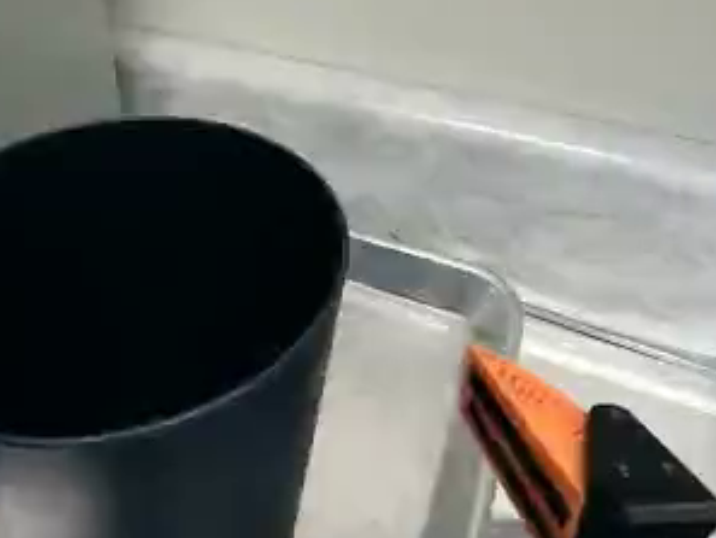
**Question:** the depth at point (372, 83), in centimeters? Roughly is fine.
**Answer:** 32 centimeters

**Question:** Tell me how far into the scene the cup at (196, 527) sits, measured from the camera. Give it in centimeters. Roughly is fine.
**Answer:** 10 centimeters

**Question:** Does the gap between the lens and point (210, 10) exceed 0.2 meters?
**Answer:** yes

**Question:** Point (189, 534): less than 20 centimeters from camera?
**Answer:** yes

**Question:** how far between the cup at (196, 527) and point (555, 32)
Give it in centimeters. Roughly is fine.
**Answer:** 27 centimeters

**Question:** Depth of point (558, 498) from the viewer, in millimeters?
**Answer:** 140 millimeters

